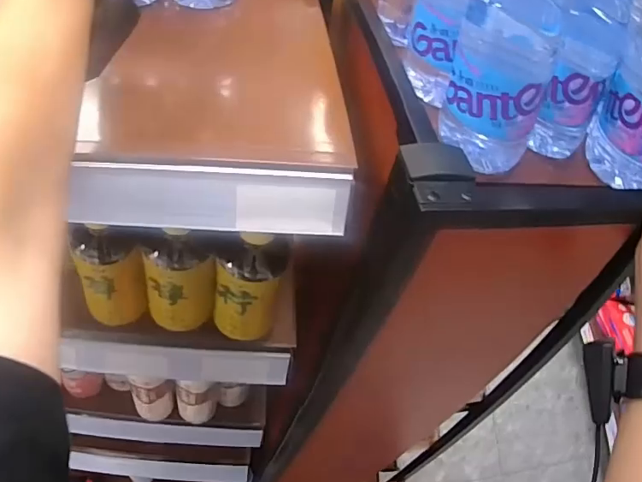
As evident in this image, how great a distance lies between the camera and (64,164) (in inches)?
9.44

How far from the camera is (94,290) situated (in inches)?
18.26

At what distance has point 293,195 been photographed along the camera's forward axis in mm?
335

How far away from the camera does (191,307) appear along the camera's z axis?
49.4 centimetres

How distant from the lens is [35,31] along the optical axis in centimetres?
21.4

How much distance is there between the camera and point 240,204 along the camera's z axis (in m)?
0.33

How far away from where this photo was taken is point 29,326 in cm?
20.3

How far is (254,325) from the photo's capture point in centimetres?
51.4

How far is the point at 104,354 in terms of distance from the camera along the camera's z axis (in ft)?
1.69
